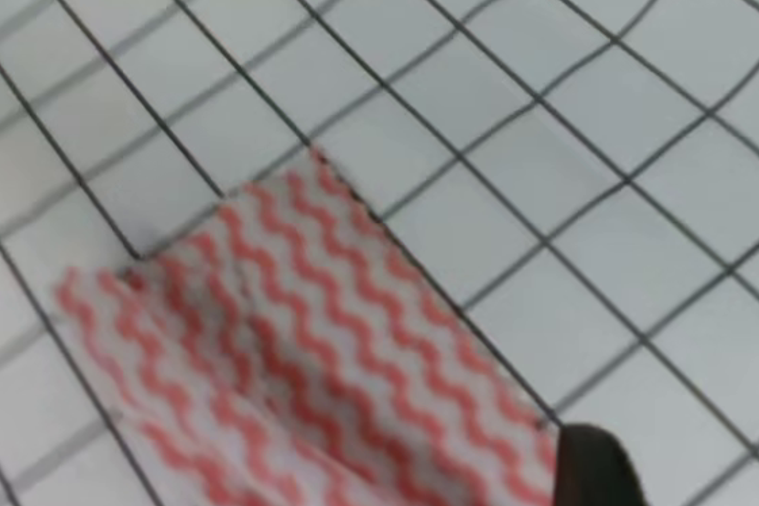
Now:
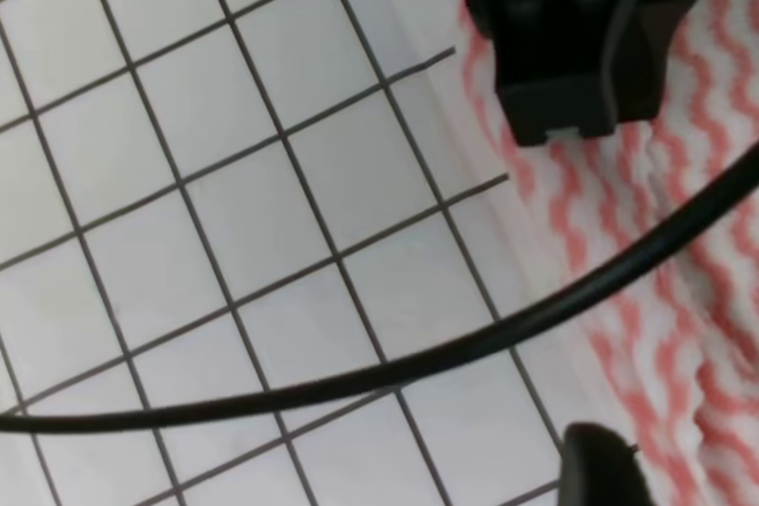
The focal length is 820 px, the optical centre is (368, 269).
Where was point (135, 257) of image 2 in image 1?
out of view
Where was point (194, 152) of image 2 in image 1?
out of view
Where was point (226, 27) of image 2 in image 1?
out of view
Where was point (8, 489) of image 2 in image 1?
out of view
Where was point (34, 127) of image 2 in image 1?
out of view
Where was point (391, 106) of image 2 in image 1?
[60, 350]
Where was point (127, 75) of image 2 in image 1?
out of view
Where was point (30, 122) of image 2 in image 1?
out of view
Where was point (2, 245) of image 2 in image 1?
out of view
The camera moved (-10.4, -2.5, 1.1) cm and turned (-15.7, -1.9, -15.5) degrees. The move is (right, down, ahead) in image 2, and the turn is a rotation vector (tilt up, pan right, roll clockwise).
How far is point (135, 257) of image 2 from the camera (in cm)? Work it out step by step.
Match in image 1: out of view, so can't triangulate
Depth ≈ 30.2 cm
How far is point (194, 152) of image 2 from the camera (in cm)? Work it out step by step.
Match in image 1: out of view, so can't triangulate
Depth ≈ 29.9 cm
